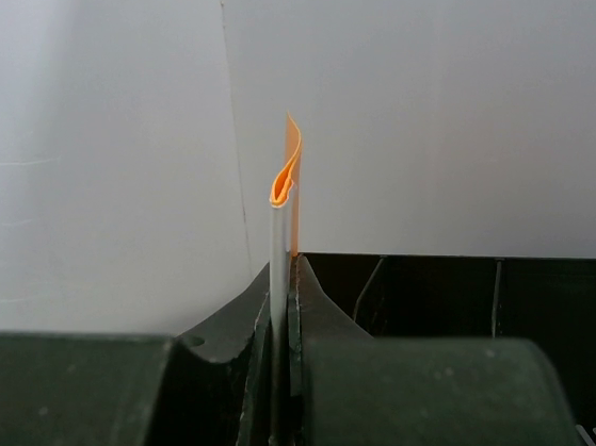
the spot at pixel (420, 155) depth (from camera) = 15.8 in.
closest between the spot at pixel (63, 319) and the spot at pixel (376, 402) = The spot at pixel (376, 402).
excess range of the spot at pixel (12, 246) relative to the spot at pixel (446, 209) = 6.6 in.
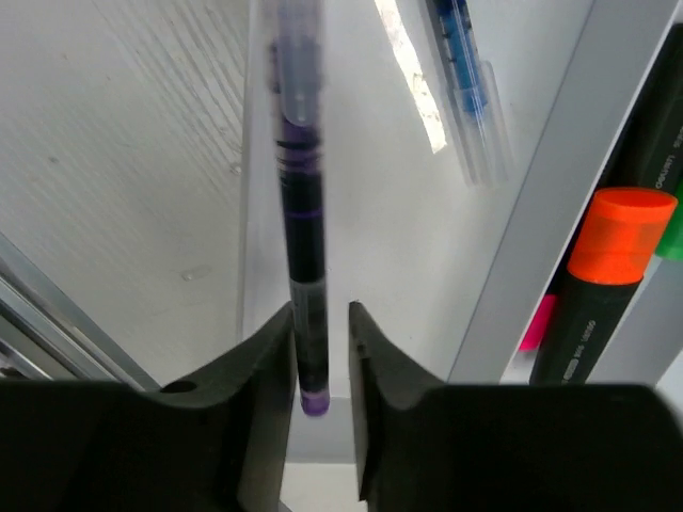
the spot at pixel (29, 189) depth (from camera) = 6.3 in.
closest between the spot at pixel (425, 367) and the spot at pixel (152, 468) = The spot at pixel (152, 468).
